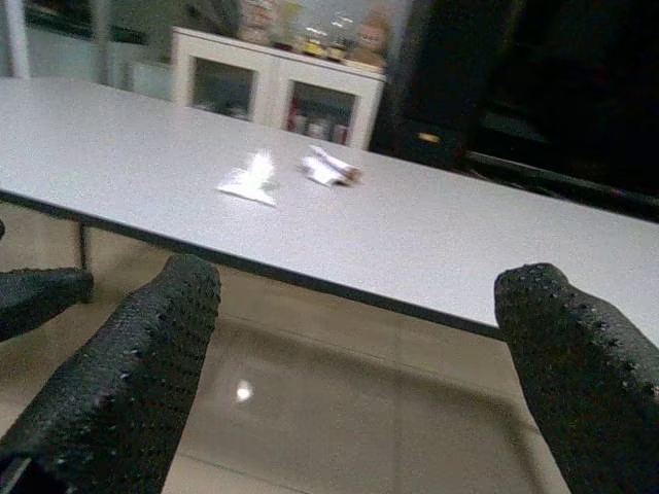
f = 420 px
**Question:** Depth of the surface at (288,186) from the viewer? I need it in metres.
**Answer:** Looks like 0.662 metres.

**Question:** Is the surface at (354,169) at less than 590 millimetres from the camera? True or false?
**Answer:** false

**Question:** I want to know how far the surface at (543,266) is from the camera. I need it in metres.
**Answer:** Maybe 0.094 metres.

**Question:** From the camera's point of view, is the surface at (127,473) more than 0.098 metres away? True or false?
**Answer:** false

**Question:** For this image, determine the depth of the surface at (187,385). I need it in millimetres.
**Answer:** The surface at (187,385) sits about 80 millimetres away.

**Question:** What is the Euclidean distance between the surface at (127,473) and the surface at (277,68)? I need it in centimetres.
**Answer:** Roughly 143.4 centimetres.

